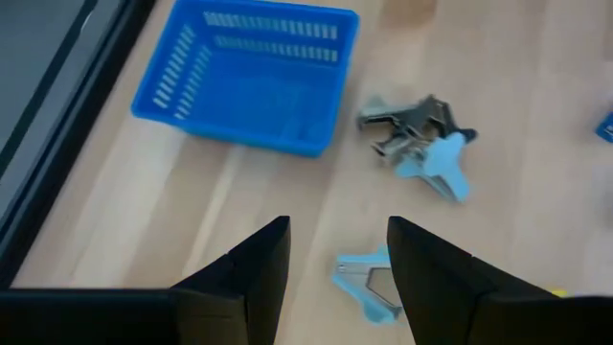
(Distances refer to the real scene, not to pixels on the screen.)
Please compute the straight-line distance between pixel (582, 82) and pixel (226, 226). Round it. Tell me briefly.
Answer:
They're about 32 centimetres apart.
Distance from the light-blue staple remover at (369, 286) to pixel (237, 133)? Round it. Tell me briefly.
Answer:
Around 15 centimetres, point to point.
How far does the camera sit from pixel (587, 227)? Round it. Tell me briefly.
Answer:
It's roughly 22 centimetres from the lens.
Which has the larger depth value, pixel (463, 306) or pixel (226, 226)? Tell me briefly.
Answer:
Pixel (226, 226) sits farther back.
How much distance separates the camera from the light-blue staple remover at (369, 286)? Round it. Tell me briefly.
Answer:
Looks like 23 centimetres.
